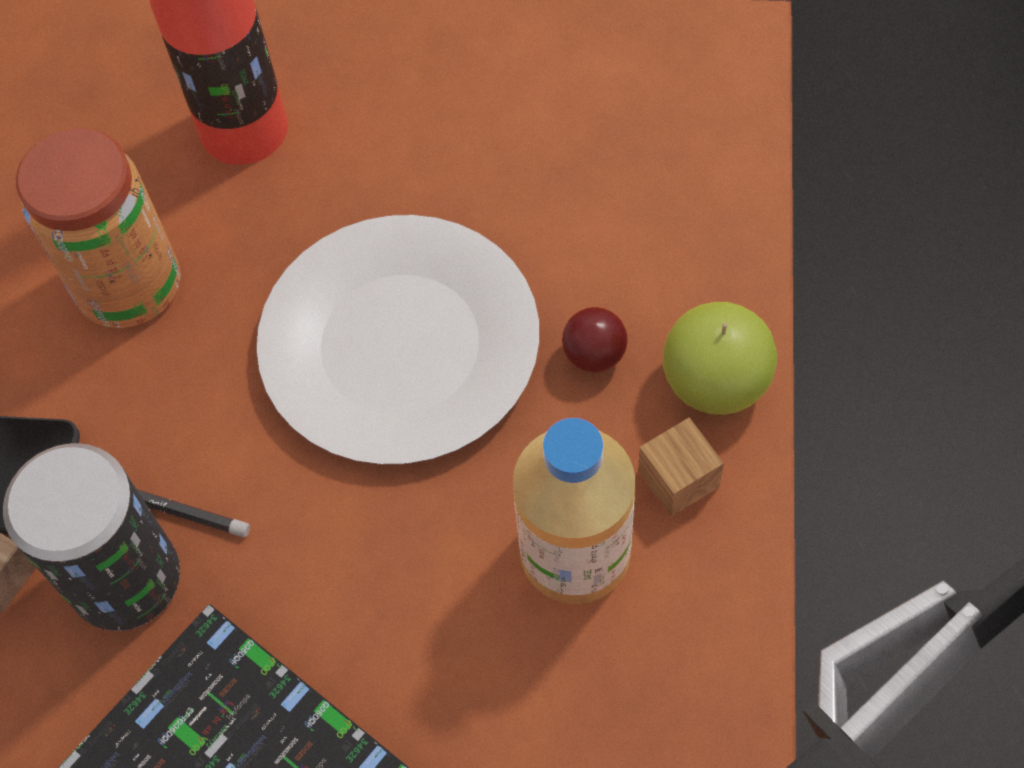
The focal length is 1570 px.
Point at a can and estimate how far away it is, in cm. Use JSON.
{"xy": [92, 536], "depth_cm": 80.2}
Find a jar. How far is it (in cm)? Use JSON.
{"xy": [98, 227], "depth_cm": 90.0}
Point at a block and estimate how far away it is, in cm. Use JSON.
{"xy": [680, 466], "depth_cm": 90.0}
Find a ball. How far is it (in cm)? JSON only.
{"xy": [594, 339], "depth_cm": 93.7}
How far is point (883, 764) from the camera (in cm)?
163.8
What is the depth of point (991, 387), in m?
1.829
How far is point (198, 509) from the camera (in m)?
0.931
